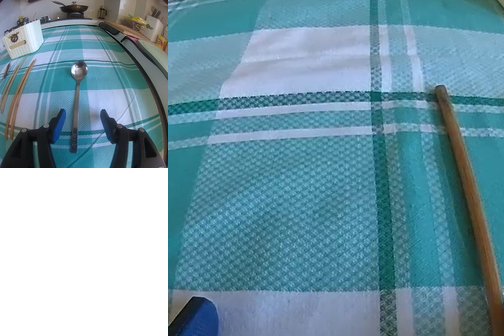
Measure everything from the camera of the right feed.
The picture puts the chopstick @ (473,216) at a depth of 4.9 in.
The nearer to the camera, of the surface at (211,181) and the surface at (449,292), is the surface at (449,292).
Taking depth into account, the surface at (211,181) and the chopstick @ (473,216) are 4.3 in apart.
The camera sees the surface at (492,239) at a depth of 4.7 in.
